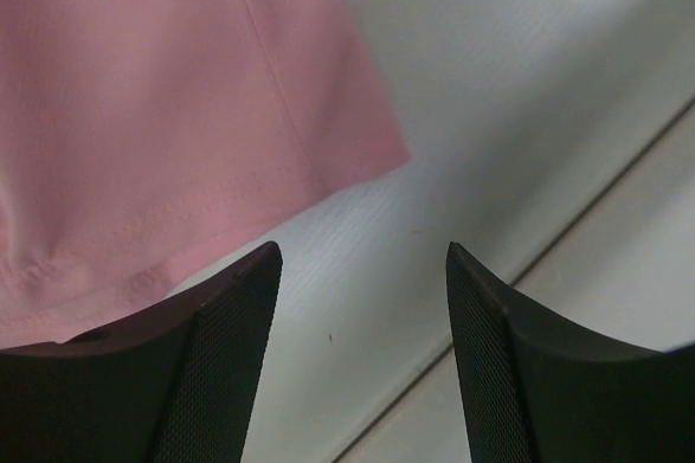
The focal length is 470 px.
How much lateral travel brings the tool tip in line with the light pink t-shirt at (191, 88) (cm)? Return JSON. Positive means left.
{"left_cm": 6.1}
